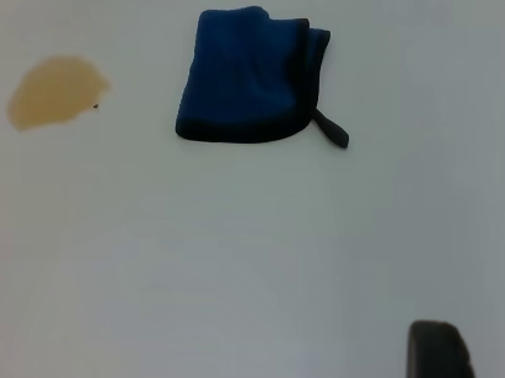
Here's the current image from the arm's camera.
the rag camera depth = 588 mm
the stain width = 79 mm
